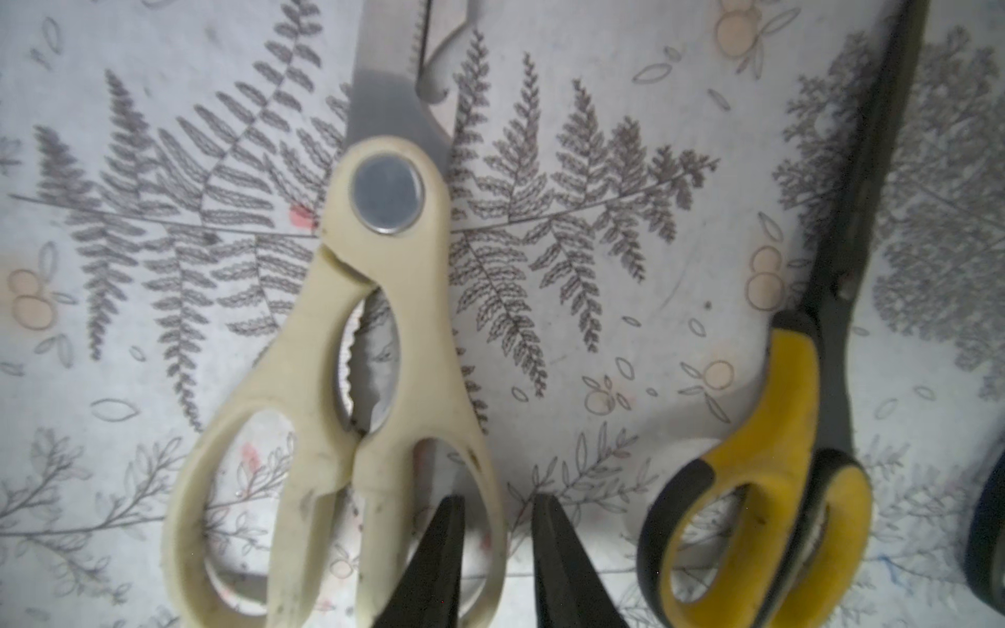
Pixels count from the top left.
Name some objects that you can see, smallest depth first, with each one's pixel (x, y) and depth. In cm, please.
cream kitchen scissors: [384, 221]; 7.5 cm
yellow black scissors: [797, 542]; 9.3 cm

